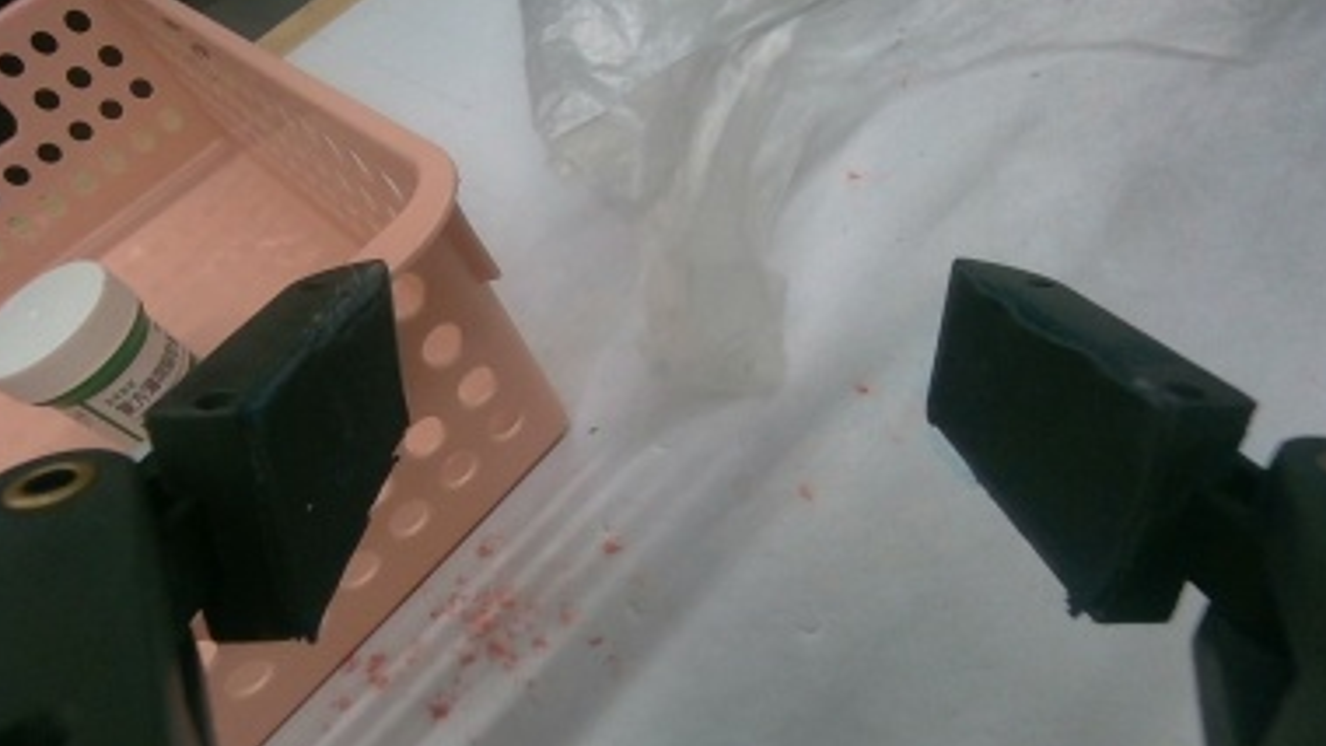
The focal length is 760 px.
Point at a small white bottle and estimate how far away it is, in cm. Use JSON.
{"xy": [71, 351], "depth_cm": 19.2}
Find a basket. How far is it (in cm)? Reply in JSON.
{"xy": [190, 169], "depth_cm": 33.8}
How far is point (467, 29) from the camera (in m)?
0.35
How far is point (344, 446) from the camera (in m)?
0.09
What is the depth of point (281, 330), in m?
0.09
